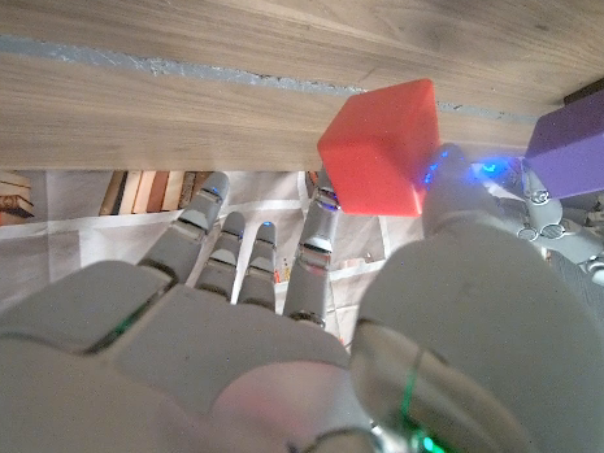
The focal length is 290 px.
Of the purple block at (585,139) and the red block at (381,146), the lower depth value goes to the red block.
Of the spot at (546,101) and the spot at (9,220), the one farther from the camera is the spot at (546,101).
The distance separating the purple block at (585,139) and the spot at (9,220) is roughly 60.1 cm.
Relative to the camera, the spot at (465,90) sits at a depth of 38.4 cm.
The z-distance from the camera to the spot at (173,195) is 49.2 cm.
